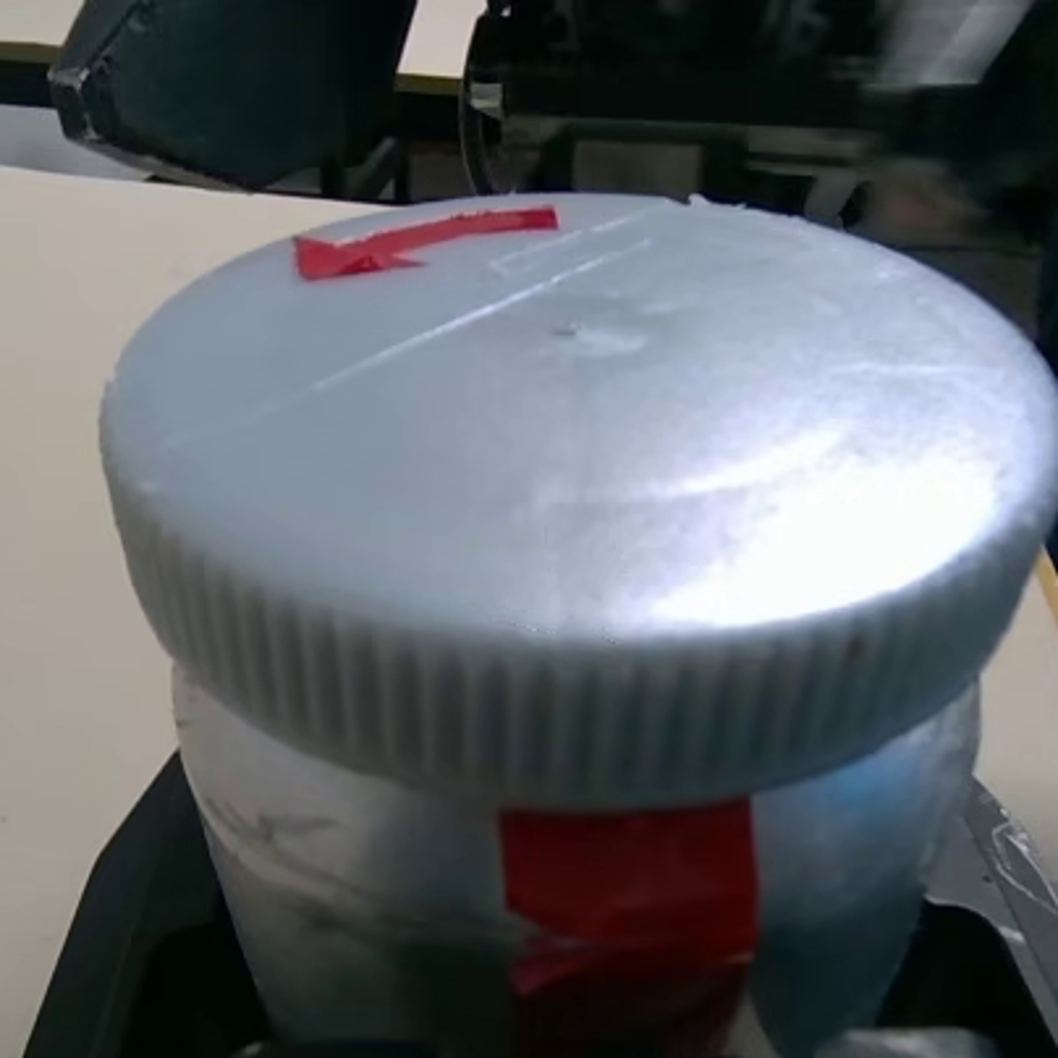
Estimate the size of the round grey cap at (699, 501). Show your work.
Physical size ≈ 5.4 cm
Opposite edges: (113, 501), (1056, 501)
Size in the image = 1056 - 113 = 943 px
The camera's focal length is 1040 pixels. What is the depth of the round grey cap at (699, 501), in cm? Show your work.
Depth = focal length × physical size / size in the image = 1040 × 5.4 / 943 = 6.0 cm
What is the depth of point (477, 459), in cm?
6.1
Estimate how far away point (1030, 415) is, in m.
0.062
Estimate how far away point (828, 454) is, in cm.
6.0
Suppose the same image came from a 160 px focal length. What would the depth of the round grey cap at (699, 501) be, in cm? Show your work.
Depth = focal length × physical size / size in the image = 160 × 5.4 / 943 = 0.9 cm
